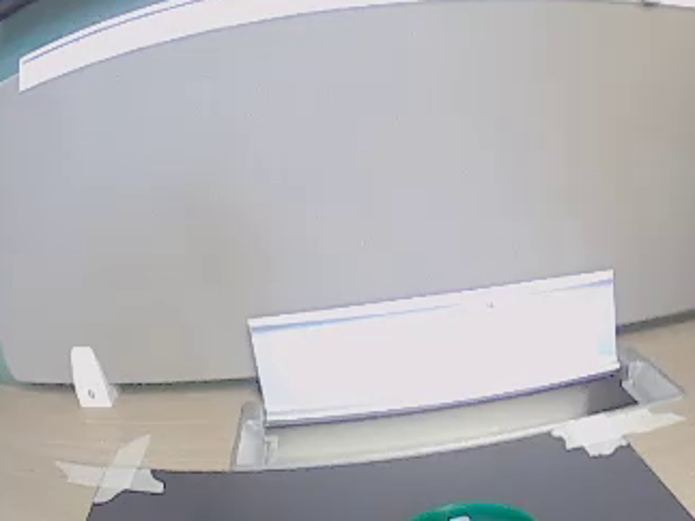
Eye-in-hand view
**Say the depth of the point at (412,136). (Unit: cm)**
48.7 centimetres

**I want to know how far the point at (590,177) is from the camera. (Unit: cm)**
49.7 centimetres

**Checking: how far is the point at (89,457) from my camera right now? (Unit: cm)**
41.8 centimetres

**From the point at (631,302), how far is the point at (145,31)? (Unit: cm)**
51.7 centimetres

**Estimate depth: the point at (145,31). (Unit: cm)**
46.1 centimetres

